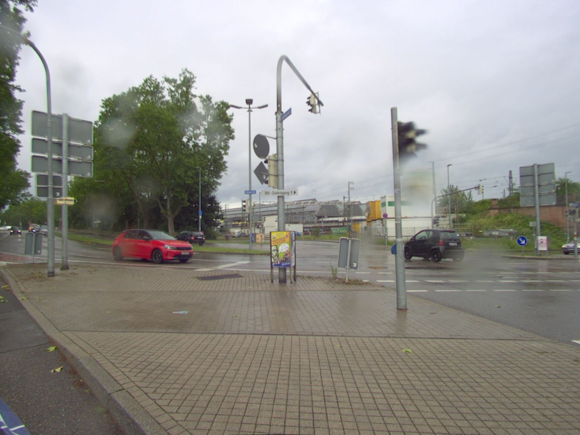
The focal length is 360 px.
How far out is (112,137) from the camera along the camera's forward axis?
133ft

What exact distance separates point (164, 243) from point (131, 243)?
1.91m

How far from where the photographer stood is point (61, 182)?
381 inches

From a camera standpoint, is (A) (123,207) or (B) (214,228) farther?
(A) (123,207)

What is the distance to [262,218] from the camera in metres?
40.8

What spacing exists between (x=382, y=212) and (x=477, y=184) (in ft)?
51.4

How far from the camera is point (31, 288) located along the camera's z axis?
736 centimetres

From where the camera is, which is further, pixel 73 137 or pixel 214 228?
pixel 214 228

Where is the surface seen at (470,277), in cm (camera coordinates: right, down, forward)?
(802, 259, 1647)

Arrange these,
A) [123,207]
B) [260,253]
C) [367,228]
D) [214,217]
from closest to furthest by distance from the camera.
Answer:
[260,253], [214,217], [367,228], [123,207]

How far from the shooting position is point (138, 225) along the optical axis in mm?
58608

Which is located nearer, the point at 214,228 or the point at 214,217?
the point at 214,217

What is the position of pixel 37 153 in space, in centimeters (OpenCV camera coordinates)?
(-757, -186, 1052)

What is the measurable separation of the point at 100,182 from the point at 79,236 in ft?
95.1

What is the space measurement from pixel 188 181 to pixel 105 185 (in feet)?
90.1

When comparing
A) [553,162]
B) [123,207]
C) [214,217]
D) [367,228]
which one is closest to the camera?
[553,162]

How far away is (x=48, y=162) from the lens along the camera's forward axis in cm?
930

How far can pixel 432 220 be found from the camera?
45575mm

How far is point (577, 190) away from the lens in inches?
1851

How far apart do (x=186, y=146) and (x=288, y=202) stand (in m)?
15.7

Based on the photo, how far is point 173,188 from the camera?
49.6m

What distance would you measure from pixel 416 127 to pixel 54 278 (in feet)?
28.6

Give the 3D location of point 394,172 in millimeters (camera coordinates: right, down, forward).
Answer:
(1786, -763, 6314)
